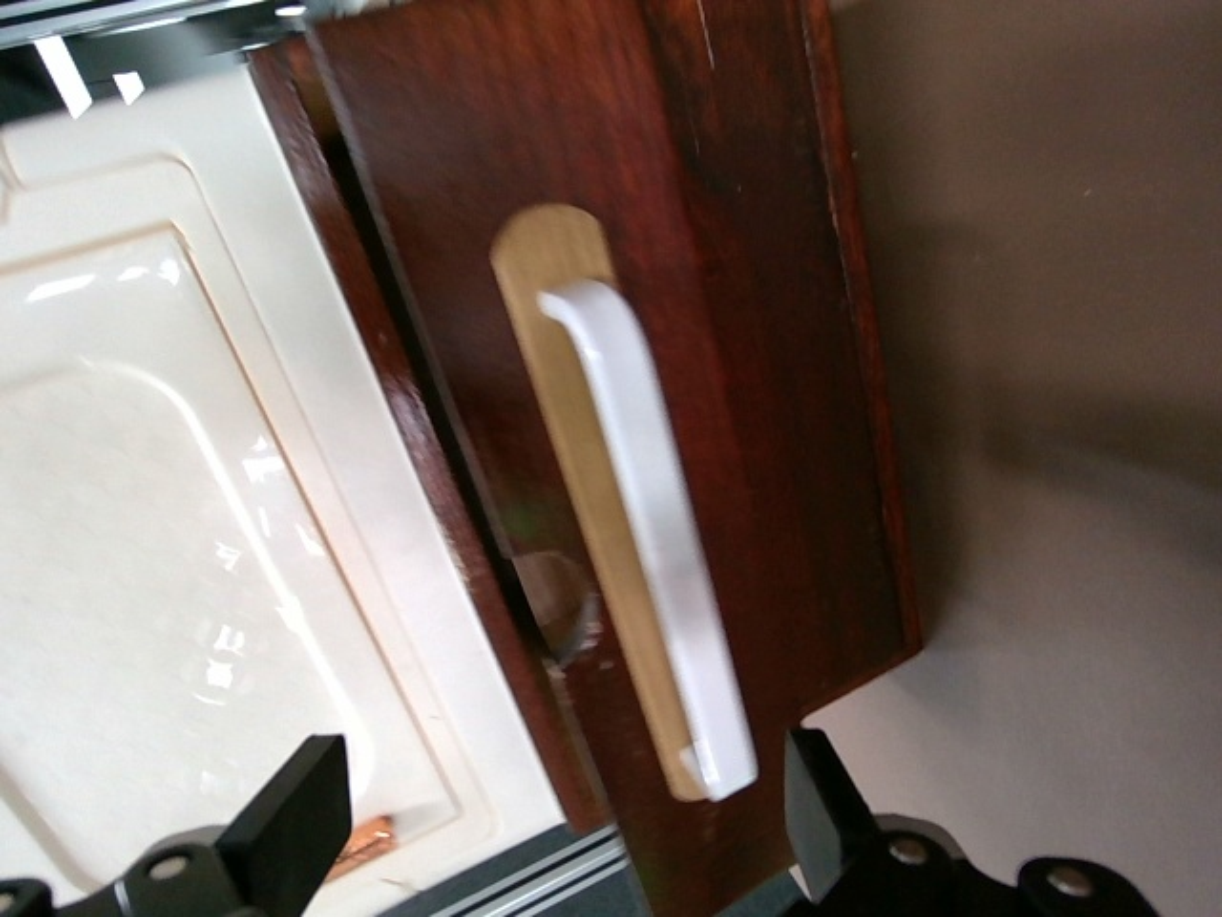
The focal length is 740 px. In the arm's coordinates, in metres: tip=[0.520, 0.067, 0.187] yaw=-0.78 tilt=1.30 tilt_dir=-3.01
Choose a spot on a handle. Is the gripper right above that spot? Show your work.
Handle: at (659, 554)
Going straight down, the gripper lands at: (1204, 402)
Offset right in the picture ≈ -0.028 m
Offset up in the picture ≈ -0.013 m
Picture right, in the arm's axes = (cos(yaw), sin(yaw)) = (cos(-0.78), sin(-0.78)) = (0.711, -0.703)
Picture up, in the arm's axes = (-sin(yaw), cos(yaw)) = (0.703, 0.711)
Move = offset right * picture right + offset up * picture up = -0.028 * (0.711, -0.703) + (-0.013) * (0.703, 0.711) = (-0.029, 0.010) m
New position = tip + move = (0.520, 0.067) + (-0.029, 0.010) = (0.491, 0.077) m
Length of the move = sqrt((-0.029)^2 + 0.010^2) = 0.031 m
Lined up (within 0.02 m)? 0.031 >= 0.02, so no
